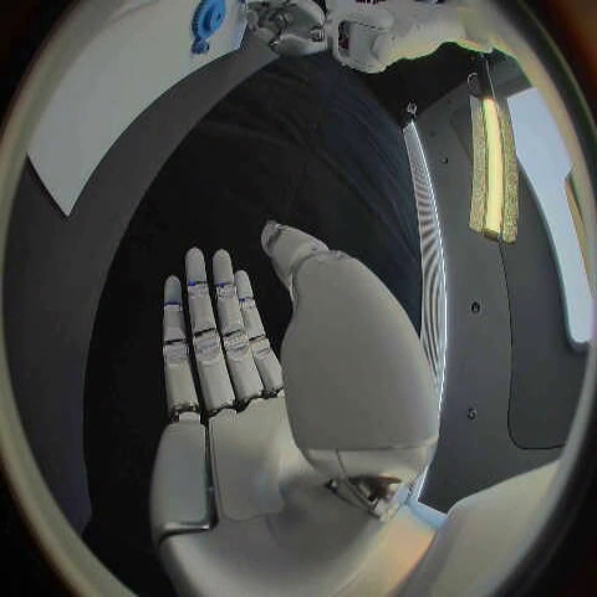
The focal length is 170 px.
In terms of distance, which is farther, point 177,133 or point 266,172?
point 266,172

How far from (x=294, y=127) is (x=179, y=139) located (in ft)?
2.807

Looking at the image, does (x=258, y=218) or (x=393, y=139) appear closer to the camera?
(x=258, y=218)

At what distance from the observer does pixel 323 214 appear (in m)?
0.816

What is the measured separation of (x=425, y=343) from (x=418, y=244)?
749 mm

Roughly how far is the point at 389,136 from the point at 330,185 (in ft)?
4.975

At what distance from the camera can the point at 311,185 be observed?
2.632 feet

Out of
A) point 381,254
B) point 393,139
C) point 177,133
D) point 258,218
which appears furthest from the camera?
point 393,139

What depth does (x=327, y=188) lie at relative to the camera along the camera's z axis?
85.2 cm

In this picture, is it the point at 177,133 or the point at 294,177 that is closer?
the point at 177,133

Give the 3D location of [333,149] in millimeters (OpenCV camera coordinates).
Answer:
(259, -792, 928)

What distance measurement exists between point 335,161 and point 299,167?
309mm

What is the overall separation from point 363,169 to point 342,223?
53.3 cm

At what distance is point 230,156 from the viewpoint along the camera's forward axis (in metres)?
0.621

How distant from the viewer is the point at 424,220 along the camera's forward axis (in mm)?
1319

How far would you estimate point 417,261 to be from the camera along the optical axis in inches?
48.91

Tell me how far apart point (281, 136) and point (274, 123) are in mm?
88

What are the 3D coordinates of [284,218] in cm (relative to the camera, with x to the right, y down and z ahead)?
(-4.7, -28.5, 70.8)

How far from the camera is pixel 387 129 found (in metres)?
1.451

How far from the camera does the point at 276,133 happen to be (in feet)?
2.449

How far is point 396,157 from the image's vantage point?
1398 mm

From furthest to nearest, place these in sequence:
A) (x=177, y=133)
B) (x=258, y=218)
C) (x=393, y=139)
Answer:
(x=393, y=139)
(x=258, y=218)
(x=177, y=133)

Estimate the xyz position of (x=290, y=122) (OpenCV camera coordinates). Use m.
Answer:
(-0.027, -0.855, 0.801)
